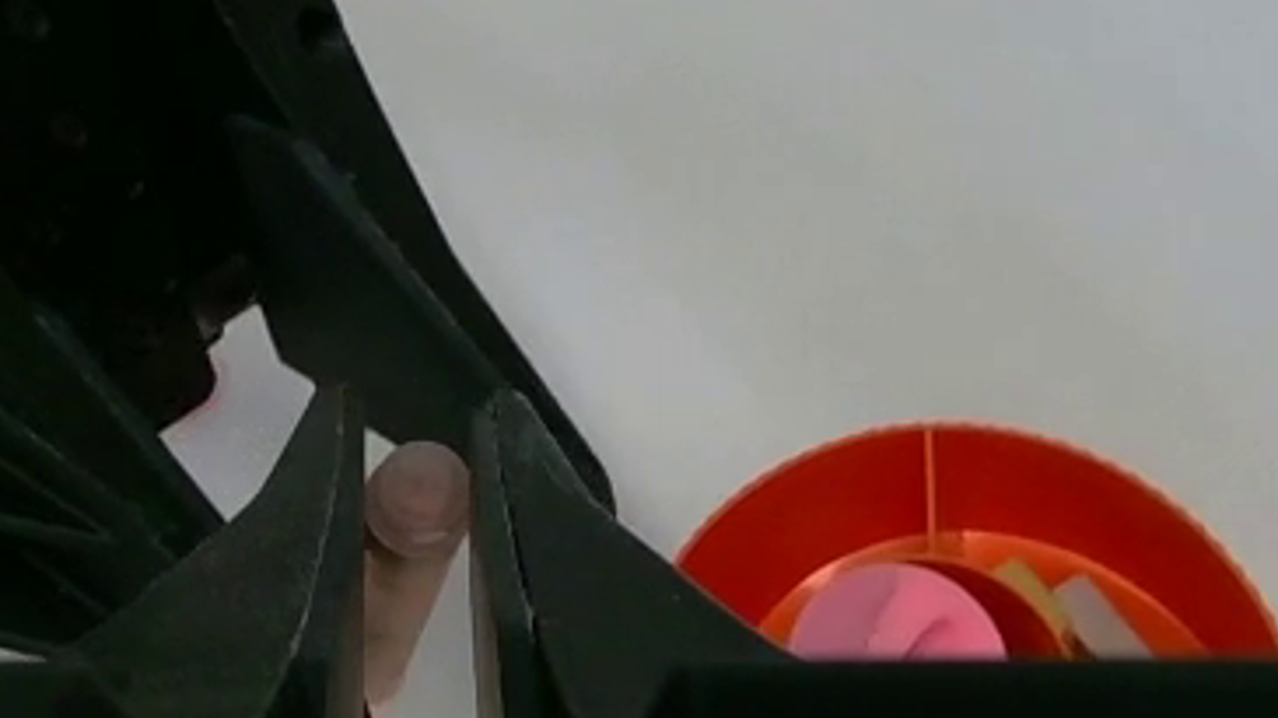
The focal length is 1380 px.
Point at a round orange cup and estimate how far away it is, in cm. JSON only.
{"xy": [968, 502], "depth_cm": 35.4}
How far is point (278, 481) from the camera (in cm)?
11.5
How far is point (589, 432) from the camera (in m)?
0.491
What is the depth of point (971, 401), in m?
0.442
